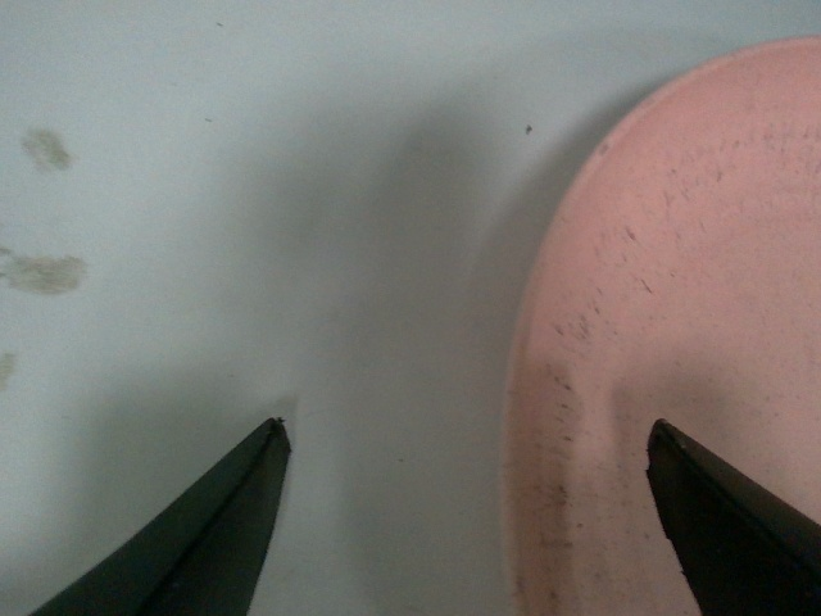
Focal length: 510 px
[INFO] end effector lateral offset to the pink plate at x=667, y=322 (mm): 55 right
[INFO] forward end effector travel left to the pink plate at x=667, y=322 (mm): 32
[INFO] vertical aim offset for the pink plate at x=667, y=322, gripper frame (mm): 4 up
